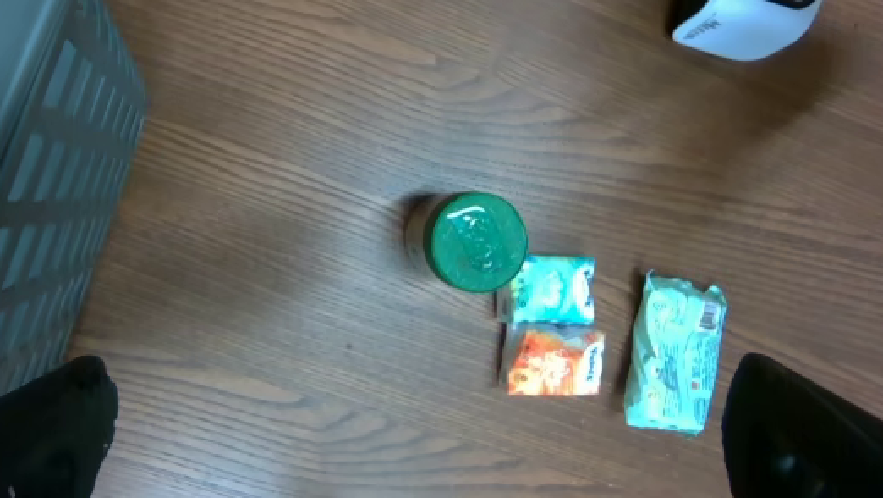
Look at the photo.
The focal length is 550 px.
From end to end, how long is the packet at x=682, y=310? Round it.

12 cm

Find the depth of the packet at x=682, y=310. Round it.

44 cm

